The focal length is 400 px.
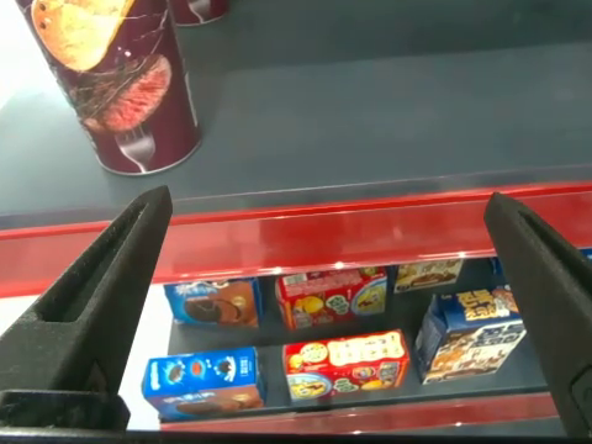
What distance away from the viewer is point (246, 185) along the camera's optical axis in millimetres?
222

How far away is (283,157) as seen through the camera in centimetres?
23.7

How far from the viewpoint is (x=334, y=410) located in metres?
0.525

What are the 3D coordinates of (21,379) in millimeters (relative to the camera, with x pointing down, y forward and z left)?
(26, 67, 46)

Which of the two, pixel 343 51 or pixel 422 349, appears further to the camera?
pixel 422 349

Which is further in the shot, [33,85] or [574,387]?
[33,85]

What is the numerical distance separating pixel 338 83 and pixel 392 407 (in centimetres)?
42.8

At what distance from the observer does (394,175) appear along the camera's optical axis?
0.725ft

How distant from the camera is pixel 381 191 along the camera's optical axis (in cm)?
21.8

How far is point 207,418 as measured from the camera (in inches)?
20.39

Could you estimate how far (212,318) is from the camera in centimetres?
58.9

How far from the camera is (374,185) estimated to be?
8.55 inches

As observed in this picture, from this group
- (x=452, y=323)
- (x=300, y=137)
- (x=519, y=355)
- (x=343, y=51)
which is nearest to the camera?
(x=300, y=137)

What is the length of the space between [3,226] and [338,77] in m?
0.232

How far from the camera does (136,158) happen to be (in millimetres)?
225

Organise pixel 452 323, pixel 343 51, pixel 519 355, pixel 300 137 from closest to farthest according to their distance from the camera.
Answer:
pixel 300 137 → pixel 343 51 → pixel 452 323 → pixel 519 355

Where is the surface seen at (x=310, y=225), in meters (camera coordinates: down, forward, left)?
(0.002, 0.218, -0.008)

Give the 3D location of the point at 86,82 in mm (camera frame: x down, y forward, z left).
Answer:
(-67, 193, 100)

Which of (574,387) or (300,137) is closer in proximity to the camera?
(574,387)

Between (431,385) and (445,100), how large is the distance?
405 millimetres

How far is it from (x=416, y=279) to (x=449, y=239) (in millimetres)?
396

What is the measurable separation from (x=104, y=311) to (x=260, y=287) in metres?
0.527

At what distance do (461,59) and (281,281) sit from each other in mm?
342
